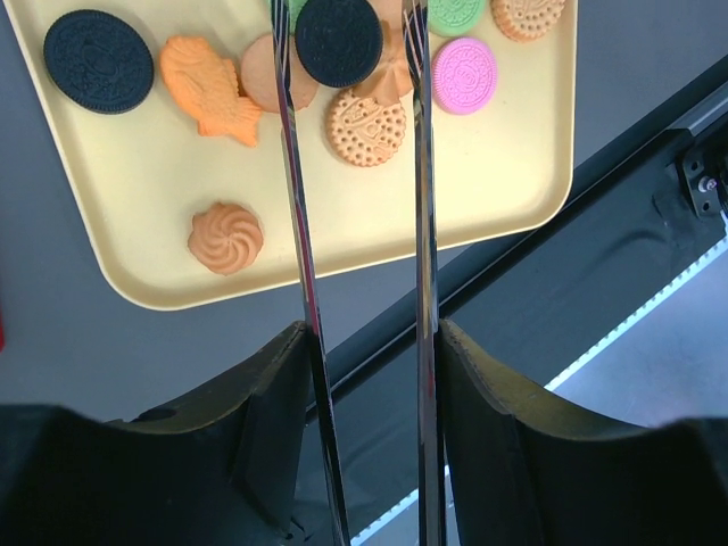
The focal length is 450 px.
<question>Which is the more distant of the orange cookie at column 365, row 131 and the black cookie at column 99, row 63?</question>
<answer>the orange cookie</answer>
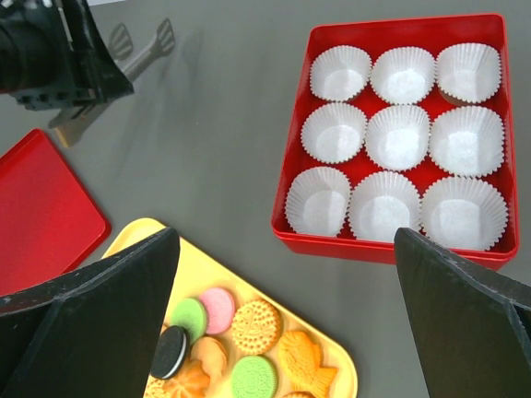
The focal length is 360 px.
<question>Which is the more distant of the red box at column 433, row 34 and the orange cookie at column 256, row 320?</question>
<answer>the red box</answer>
